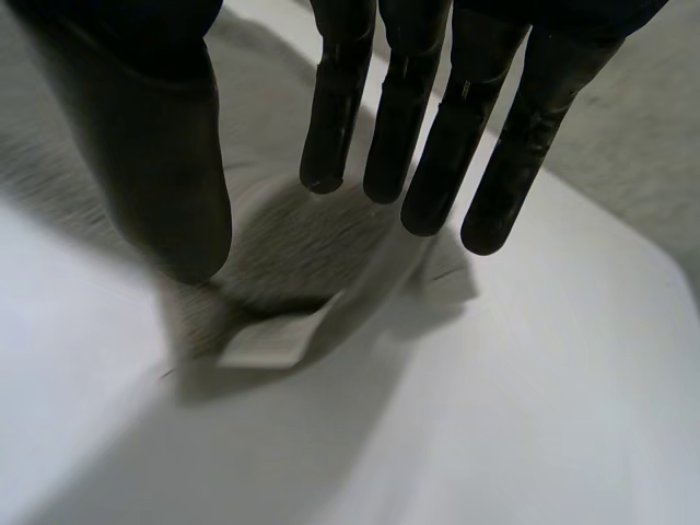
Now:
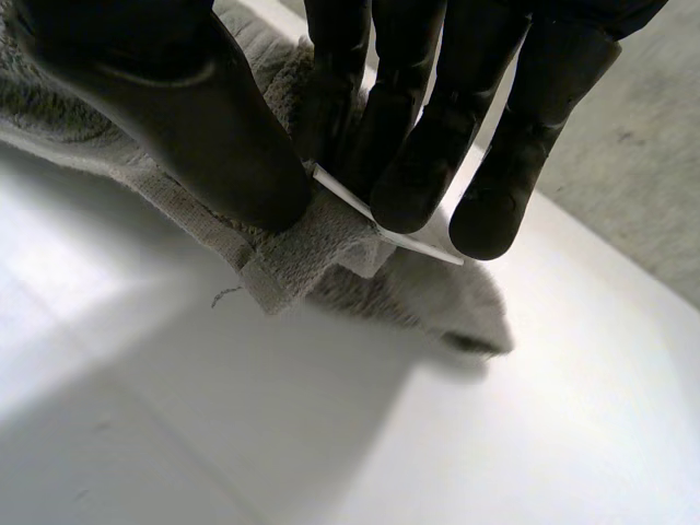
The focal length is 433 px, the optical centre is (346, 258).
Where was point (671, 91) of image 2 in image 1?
[630, 59]
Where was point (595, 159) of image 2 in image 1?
[568, 121]
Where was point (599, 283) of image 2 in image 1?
[563, 234]
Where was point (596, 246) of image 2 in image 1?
[569, 199]
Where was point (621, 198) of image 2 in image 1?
[592, 154]
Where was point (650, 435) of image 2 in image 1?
[578, 344]
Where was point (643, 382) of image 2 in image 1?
[583, 309]
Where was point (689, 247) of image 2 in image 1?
[649, 194]
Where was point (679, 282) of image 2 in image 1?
[642, 224]
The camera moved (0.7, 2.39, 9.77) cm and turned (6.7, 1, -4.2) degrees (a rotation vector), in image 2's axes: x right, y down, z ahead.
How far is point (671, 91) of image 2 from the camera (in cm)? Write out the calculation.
Match in image 1: (630, 59)
Lens distortion: small
With the camera's turn undone = (630, 59) rotated by (-6.7, -1, 4.2) degrees = (619, 139)
Disparity in x = 619 - 671 = -52 px
Pixels from centre = 619 - 346 = 273 px
Depth = (focal length * move right - pixels from centre * move ahead) / disparity = (433 * 0.7 - 273 * 9.77) / (-52) = (303.1 - 2667.21) / (-52) = -2364.11 / (-52) = 45.5 cm
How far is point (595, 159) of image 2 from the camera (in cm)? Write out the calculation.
Match in image 1: (568, 121)
Lens distortion: small
With the camera's turn undone = (568, 121) rotated by (-6.7, -1, 4.2) degrees = (560, 191)
Disparity in x = 560 - 595 = -35 px
Pixels from centre = 560 - 346 = 214 px
Depth = (focal length * move right - pixels from centre * move ahead) / disparity = (433 * 0.7 - 214 * 9.77) / (-35) = (303.1 - 2090.78) / (-35) = -1787.68 / (-35) = 51.1 cm
